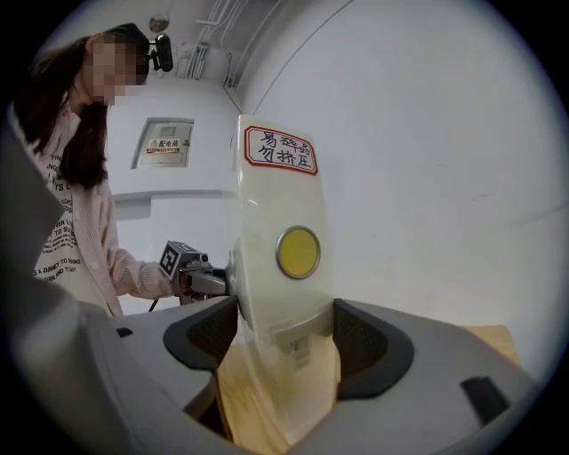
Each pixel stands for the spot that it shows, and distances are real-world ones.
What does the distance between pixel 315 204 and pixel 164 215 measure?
3.444ft

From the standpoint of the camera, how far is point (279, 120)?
625mm

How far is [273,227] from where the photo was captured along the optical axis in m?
0.086

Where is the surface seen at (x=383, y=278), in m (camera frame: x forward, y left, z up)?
(0.315, -0.273, -0.139)

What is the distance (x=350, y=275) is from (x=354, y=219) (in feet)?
0.601

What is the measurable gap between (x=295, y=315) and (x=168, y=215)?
104.7 cm

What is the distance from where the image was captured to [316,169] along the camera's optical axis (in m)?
0.102

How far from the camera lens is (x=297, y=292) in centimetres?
8.7

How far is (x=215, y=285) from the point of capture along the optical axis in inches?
7.91

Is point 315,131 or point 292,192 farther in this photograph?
point 315,131

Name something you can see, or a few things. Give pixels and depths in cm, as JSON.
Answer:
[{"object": "red-bordered label", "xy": [281, 149], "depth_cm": 9.3}, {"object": "round yellow sticker", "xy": [298, 251], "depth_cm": 9.0}]

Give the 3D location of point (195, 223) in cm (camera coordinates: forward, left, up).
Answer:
(83.2, 63.3, 3.8)

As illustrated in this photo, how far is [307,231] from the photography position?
9.4cm

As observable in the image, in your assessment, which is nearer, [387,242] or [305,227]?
[305,227]

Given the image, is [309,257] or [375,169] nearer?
[309,257]

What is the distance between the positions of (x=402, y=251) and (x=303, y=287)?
34.0 cm

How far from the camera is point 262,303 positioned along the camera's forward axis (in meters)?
0.078

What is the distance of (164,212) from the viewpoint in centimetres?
72.3
